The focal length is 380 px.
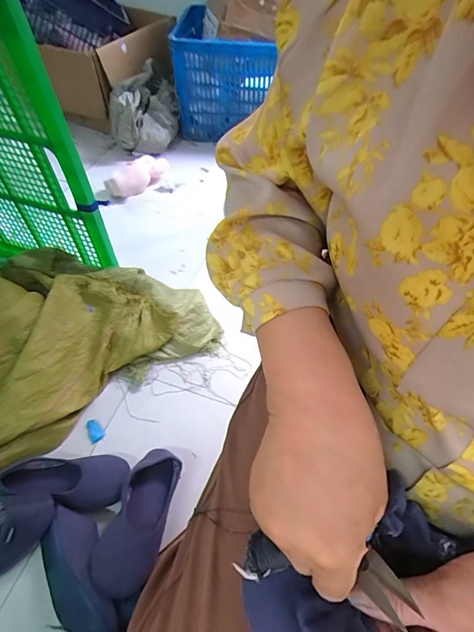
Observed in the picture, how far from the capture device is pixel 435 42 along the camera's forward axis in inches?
6.50

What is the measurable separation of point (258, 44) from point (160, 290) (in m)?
0.947

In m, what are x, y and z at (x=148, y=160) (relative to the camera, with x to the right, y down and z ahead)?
(-0.332, -0.587, 1.420)

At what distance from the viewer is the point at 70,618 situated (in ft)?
1.971

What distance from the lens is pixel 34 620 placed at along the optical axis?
2.086 ft

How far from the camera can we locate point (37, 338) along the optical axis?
2.629 ft

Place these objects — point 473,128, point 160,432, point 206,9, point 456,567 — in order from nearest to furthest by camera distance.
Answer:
point 473,128, point 456,567, point 160,432, point 206,9

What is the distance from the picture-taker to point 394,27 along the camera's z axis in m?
0.173

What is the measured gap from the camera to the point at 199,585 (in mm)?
275

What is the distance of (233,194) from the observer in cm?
32.7

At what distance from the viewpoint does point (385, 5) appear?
0.558 ft

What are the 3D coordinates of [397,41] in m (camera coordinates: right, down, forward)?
(0.075, -0.128, 0.175)

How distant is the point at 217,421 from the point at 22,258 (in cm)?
65.5

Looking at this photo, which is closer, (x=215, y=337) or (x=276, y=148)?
(x=276, y=148)

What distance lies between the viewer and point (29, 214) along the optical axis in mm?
961

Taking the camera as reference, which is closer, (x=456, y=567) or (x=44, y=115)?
(x=456, y=567)

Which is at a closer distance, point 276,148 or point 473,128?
point 473,128

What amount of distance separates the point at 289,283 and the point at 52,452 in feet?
2.464

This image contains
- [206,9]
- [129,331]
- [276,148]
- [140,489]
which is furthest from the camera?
[206,9]

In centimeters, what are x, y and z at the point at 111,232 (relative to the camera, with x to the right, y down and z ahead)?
(-42.8, -28.4, 128.9)

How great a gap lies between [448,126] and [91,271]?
3.170 feet

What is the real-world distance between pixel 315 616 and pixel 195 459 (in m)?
0.590

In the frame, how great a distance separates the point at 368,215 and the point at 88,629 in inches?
27.84
